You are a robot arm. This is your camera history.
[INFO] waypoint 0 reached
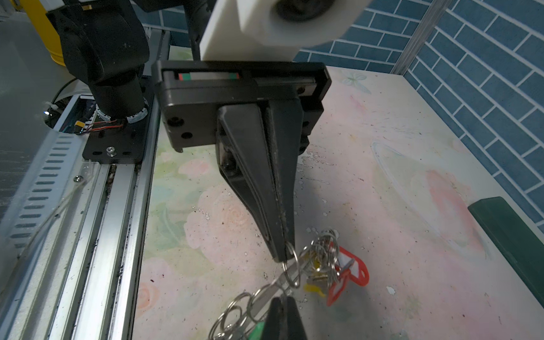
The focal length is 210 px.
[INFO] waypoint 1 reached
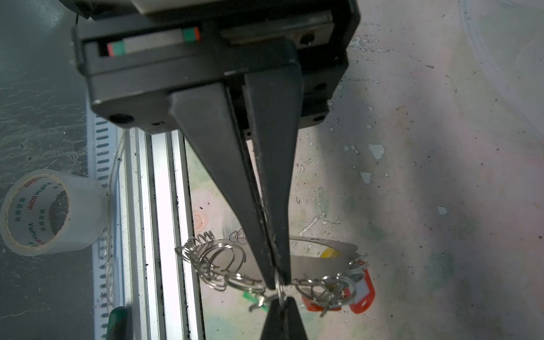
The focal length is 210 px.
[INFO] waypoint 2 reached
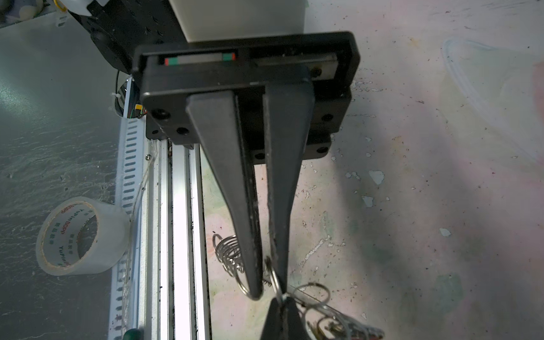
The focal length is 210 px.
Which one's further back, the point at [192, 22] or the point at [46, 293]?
The point at [46, 293].
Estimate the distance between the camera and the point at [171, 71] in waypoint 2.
Approximately 86 millimeters.
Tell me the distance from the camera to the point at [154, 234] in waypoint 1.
Approximately 282 millimeters.
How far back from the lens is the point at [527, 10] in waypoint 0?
Approximately 467 millimeters.
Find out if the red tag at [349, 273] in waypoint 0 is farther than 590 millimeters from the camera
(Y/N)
N.
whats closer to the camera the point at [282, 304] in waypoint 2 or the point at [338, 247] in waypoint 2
The point at [282, 304] in waypoint 2.
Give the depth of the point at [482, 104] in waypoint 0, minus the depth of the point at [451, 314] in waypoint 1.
314 millimeters.
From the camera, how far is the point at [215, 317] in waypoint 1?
Approximately 250 millimeters.
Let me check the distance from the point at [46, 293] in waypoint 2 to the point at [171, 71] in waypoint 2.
Approximately 406 millimeters.
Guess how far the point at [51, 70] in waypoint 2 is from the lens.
Approximately 469 millimeters.
